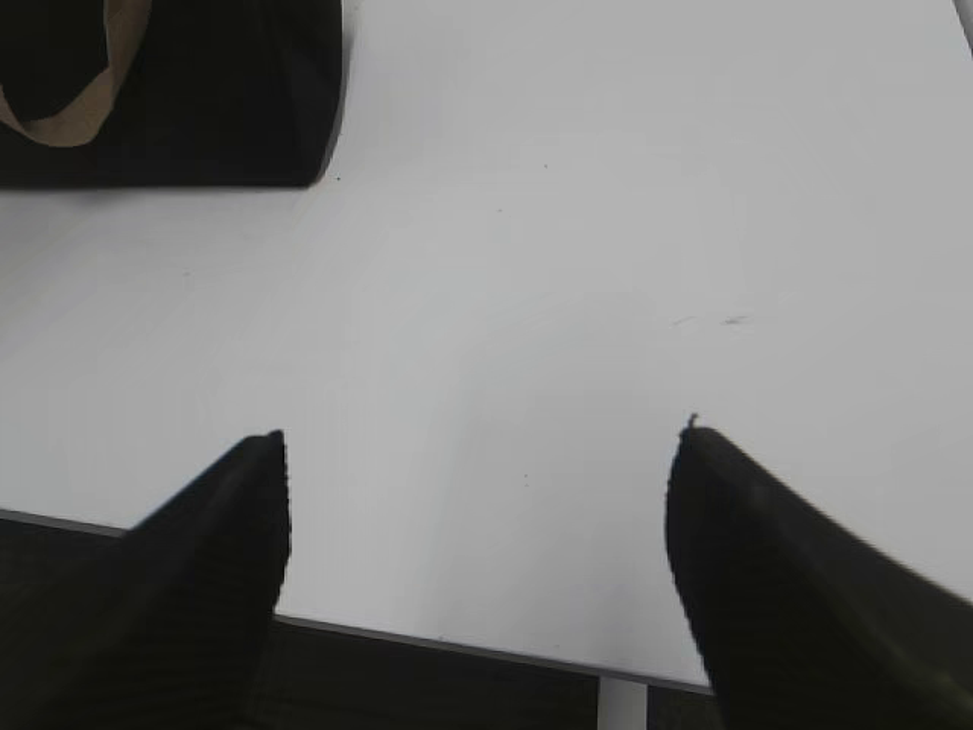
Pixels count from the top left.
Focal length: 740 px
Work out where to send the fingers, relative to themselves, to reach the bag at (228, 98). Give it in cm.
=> left: 13.0 cm; up: 2.4 cm; forward: 32.3 cm
